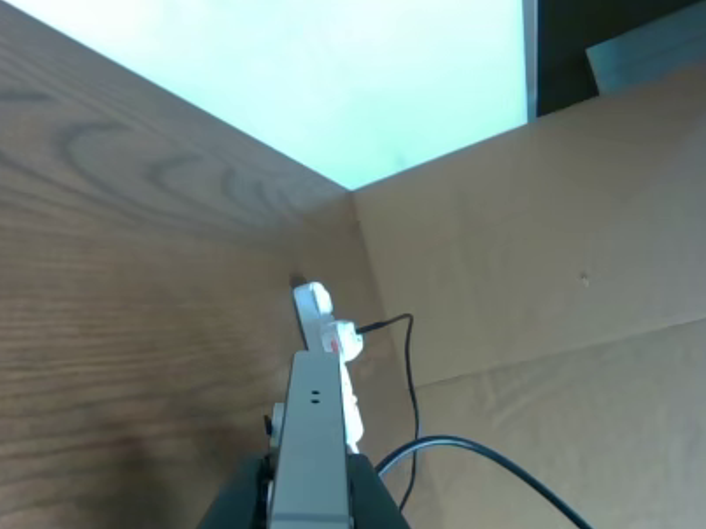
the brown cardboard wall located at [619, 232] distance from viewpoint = 100.9 cm.
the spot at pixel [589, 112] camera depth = 103.7 cm.
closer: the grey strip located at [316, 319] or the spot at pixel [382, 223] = The grey strip located at [316, 319].
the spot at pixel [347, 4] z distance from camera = 53.8 cm.
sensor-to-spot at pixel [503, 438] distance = 105.0 cm.
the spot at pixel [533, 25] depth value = 70.3 cm.
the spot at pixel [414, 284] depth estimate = 112.1 cm.
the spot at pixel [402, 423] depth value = 102.2 cm.
